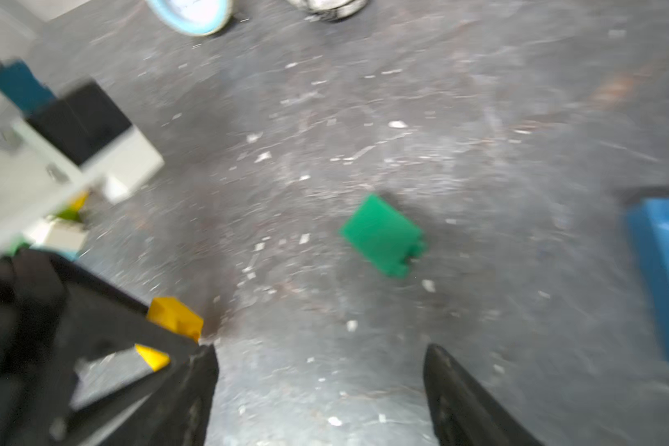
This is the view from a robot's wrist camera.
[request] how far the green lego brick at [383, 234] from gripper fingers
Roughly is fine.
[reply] 8 cm
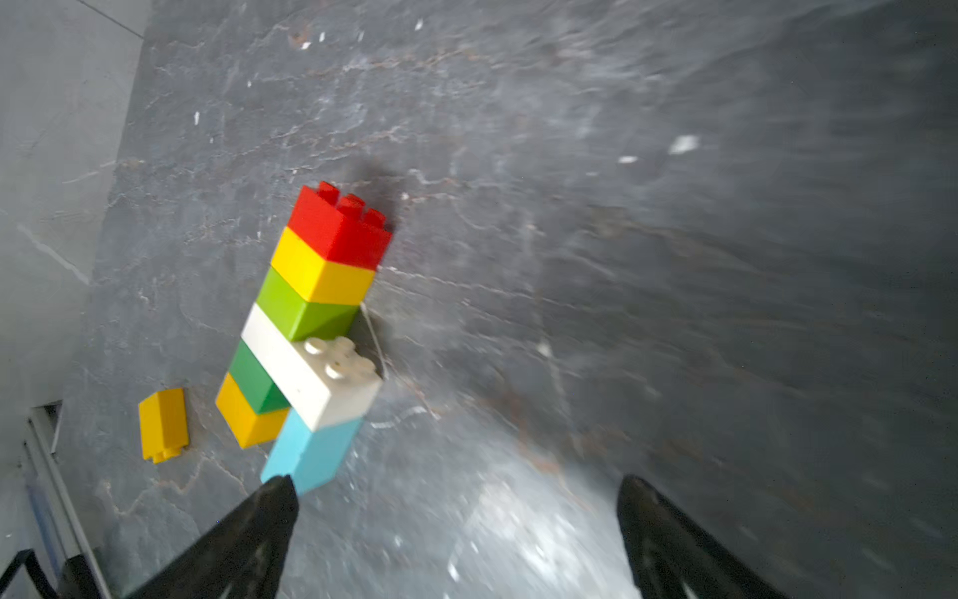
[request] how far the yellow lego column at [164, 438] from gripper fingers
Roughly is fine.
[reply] 24 cm
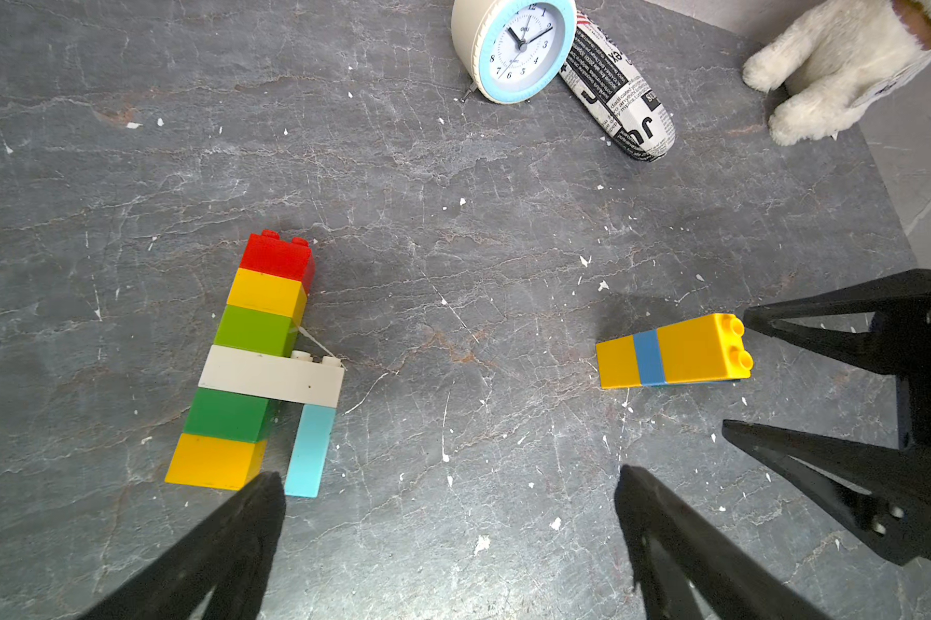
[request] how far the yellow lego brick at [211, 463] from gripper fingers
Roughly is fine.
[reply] 13 cm
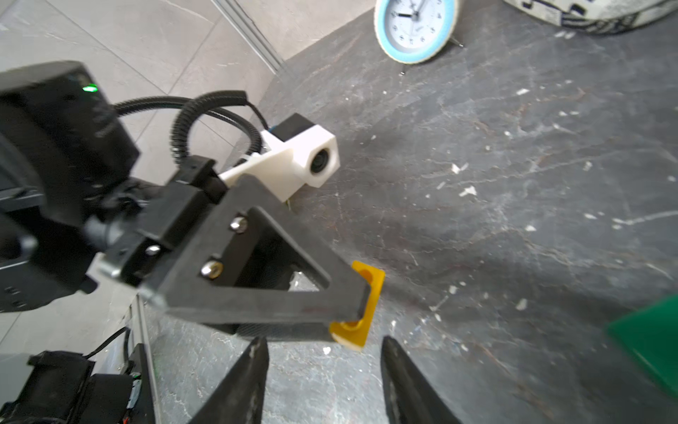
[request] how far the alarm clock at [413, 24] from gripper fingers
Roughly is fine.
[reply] 29 cm
